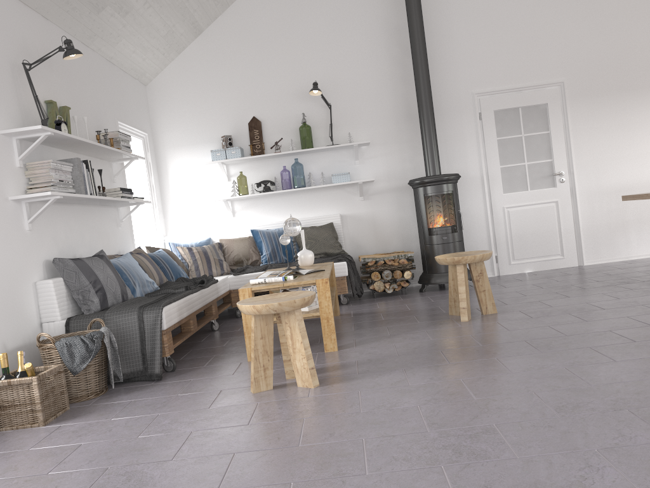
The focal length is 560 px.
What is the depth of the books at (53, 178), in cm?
385.9
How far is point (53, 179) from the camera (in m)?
3.846
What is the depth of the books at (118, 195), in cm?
485.4
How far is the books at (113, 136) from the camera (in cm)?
501.3
